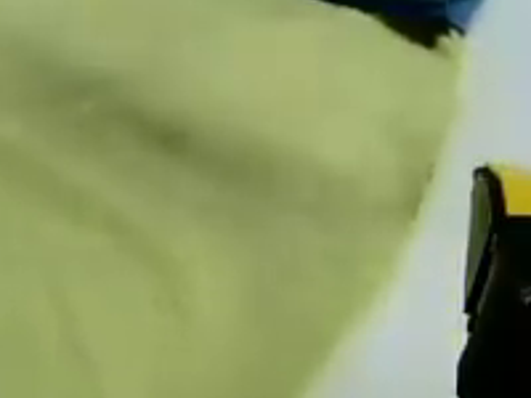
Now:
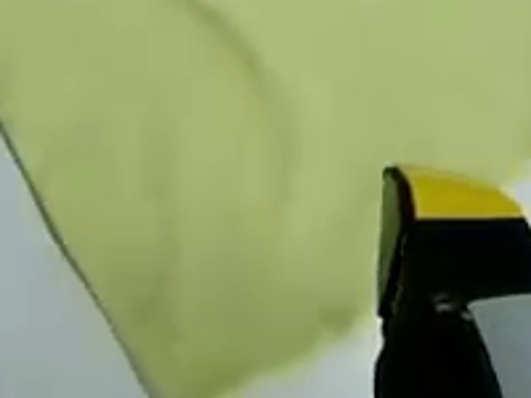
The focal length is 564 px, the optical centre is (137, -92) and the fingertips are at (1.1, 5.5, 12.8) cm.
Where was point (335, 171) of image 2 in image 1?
[224, 295]
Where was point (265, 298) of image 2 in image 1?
out of view
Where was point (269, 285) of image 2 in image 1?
out of view
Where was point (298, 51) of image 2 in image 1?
[164, 204]
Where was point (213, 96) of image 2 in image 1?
[101, 263]
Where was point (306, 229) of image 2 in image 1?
[213, 348]
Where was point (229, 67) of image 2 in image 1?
[112, 232]
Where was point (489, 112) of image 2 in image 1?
[353, 196]
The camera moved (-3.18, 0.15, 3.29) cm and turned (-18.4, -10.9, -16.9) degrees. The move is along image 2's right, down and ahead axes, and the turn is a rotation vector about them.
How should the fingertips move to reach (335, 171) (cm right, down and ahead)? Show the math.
In image 1: (224, 295)
Lens distortion: too large to triangulate
Depth ~ 15.9 cm
Right of the camera ~ 6.3 cm
Down from the camera ~ 8.4 cm
Offset = (right, down, depth) - fingertips = (6.3, 8.4, 15.9) - (1.1, 5.5, 12.8) = (5.2, 2.9, 3.1) cm
If I closed now, would that point be between the fingertips? no
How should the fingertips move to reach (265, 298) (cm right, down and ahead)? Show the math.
In image 1: out of view, so can't triangulate
Depth ~ 13.4 cm
Right of the camera ~ 3.8 cm
Down from the camera ~ 11.5 cm
Offset = (right, down, depth) - fingertips = (3.8, 11.5, 13.4) - (1.1, 5.5, 12.8) = (2.7, 6.0, 0.6) cm
If I closed now, would that point be between the fingertips? no
